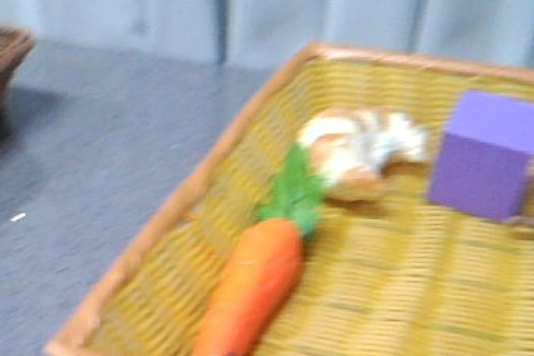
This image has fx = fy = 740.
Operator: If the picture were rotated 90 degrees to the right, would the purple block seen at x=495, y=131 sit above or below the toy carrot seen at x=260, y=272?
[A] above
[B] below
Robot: B
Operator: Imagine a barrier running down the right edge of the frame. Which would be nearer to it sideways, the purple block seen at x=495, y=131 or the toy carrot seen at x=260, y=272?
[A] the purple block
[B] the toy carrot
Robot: A
